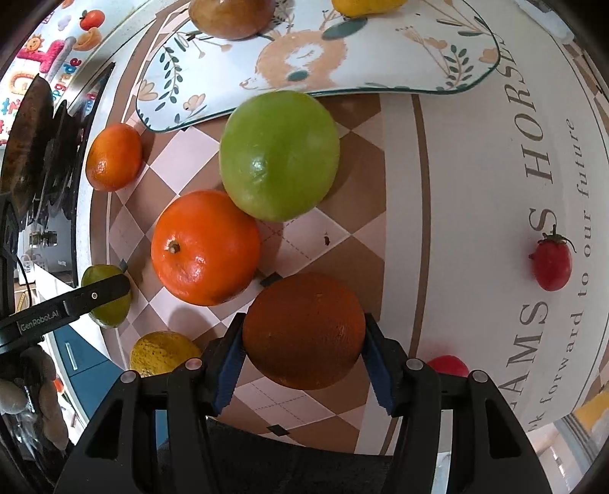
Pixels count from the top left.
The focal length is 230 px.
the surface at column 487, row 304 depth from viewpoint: 10.4 cm
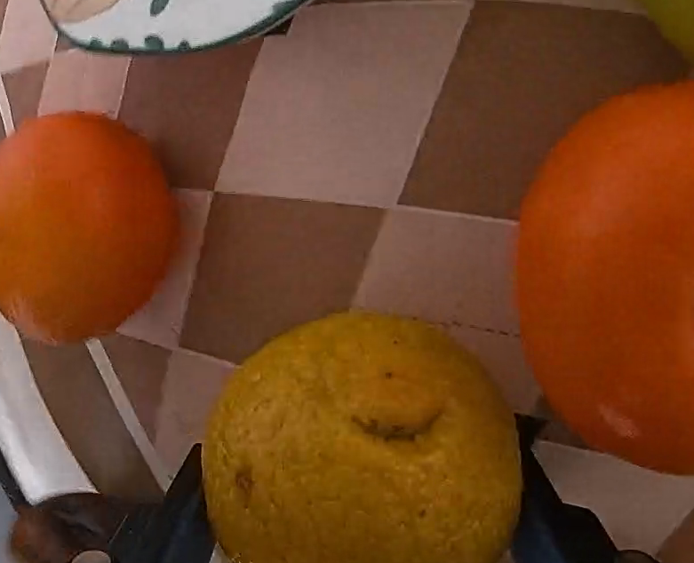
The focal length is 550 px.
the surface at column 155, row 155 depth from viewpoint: 14.2 cm
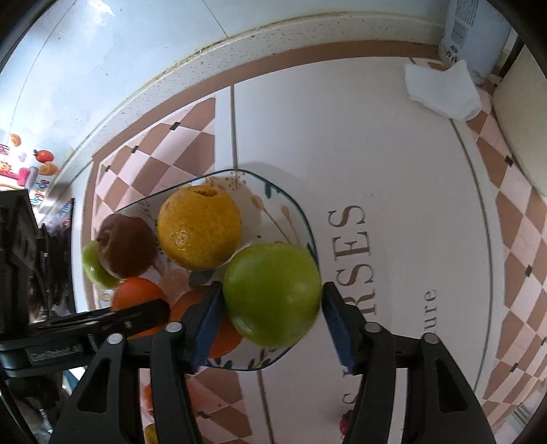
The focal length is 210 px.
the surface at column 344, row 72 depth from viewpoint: 17.0 cm
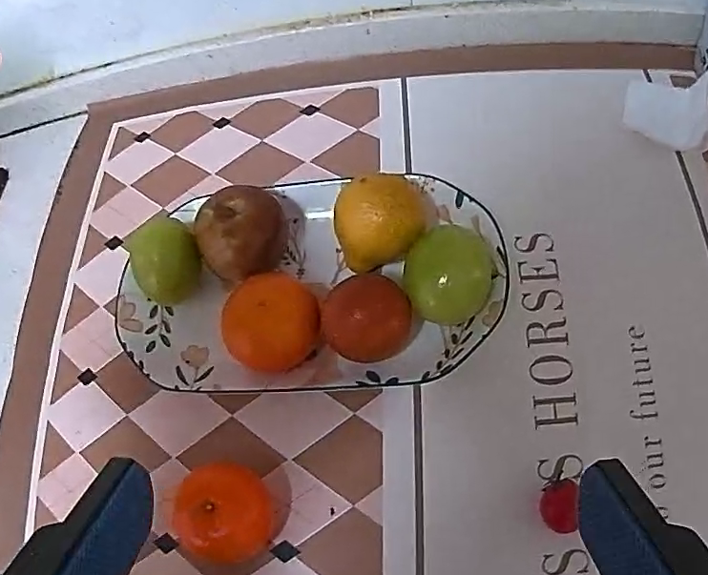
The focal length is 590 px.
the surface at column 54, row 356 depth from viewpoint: 44.1 cm
